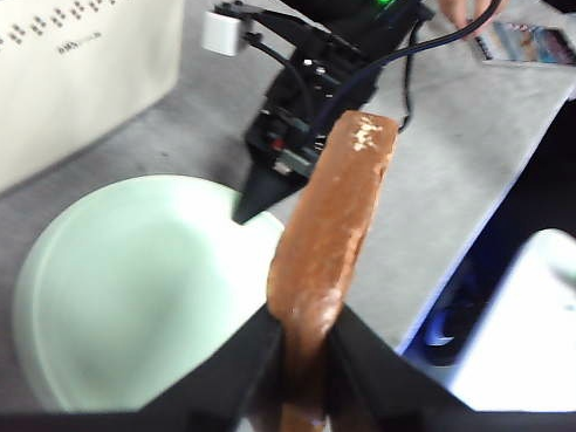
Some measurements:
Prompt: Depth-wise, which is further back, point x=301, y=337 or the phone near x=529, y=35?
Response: The phone near x=529, y=35.

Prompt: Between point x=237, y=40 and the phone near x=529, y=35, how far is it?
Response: 20.9 in.

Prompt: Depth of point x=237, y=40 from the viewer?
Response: 13.7 in.

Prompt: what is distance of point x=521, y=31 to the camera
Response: 28.1 in.

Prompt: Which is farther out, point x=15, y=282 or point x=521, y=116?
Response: Point x=521, y=116.

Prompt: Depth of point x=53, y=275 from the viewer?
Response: 14.4 in.

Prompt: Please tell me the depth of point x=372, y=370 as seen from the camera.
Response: 3.6 in.

